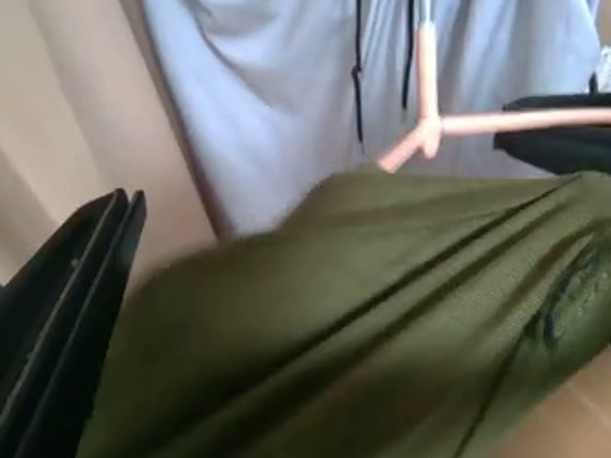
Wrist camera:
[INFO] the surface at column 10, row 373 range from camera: 10 centimetres
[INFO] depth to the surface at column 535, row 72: 49 centimetres
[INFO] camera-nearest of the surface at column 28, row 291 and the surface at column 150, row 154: The surface at column 28, row 291
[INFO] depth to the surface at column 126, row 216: 15 centimetres
